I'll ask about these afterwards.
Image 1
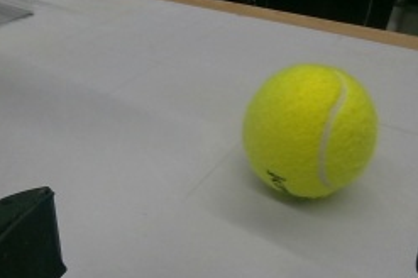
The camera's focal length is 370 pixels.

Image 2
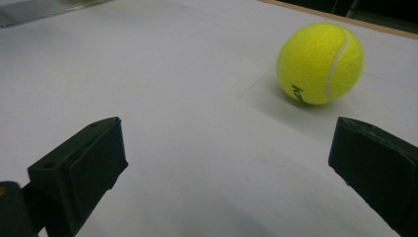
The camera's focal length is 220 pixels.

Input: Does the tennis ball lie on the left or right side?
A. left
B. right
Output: B. right
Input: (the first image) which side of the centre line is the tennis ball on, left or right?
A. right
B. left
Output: A. right
